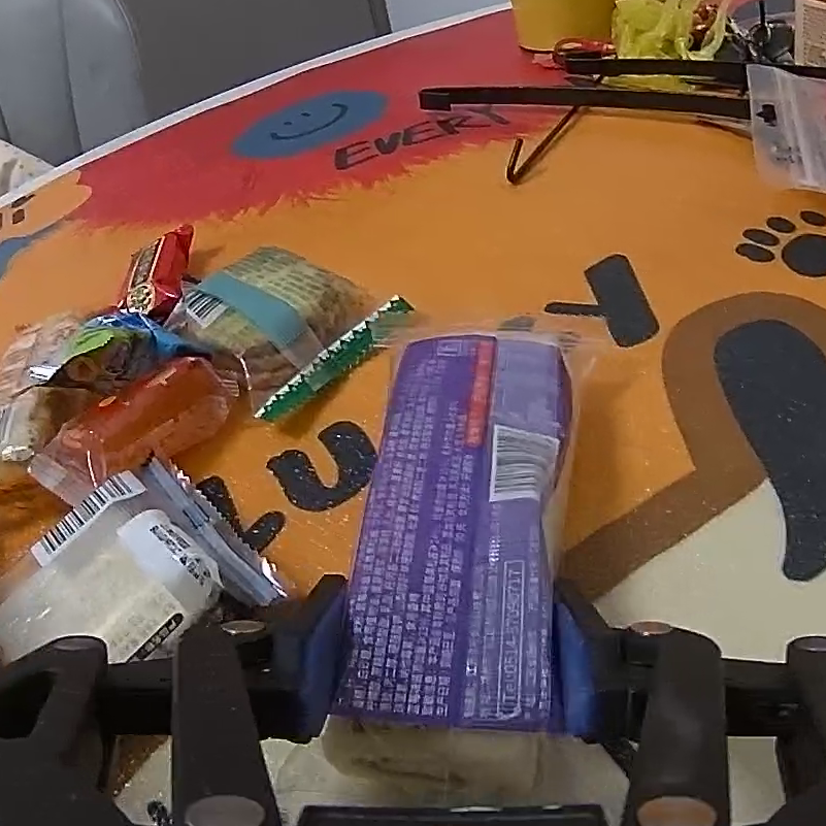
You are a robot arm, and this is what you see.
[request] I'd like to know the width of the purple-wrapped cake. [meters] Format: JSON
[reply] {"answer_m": 0.035}
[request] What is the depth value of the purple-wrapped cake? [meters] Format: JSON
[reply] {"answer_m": 0.140}
